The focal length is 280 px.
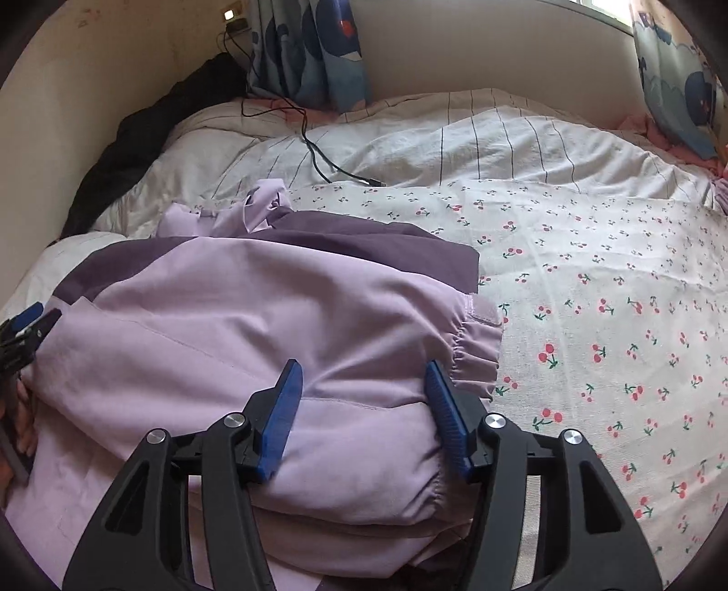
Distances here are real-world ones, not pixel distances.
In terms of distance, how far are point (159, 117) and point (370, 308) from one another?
2.474ft

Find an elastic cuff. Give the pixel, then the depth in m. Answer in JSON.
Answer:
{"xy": [473, 345], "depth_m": 0.124}

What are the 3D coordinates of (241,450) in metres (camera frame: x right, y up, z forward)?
(-0.034, -0.044, 0.066)

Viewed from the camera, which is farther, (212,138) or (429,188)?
(212,138)

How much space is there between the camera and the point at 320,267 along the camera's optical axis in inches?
5.78

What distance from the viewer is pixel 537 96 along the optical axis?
1.692 feet

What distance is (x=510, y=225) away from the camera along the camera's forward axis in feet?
0.821

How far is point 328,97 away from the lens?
611mm

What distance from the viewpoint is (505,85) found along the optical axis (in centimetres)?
52.7

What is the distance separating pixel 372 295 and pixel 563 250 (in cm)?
19.9

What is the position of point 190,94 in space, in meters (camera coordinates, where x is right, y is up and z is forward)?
(-0.475, 0.555, 0.512)

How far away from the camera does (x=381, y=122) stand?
0.500 meters

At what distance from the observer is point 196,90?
52.5 centimetres

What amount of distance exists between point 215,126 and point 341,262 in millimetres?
610

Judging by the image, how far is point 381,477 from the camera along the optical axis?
82mm

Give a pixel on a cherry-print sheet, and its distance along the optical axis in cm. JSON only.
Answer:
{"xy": [591, 296], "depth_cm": 16.7}

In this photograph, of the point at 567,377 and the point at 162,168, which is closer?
the point at 567,377

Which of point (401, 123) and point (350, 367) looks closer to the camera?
point (350, 367)

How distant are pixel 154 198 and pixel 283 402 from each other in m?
0.587
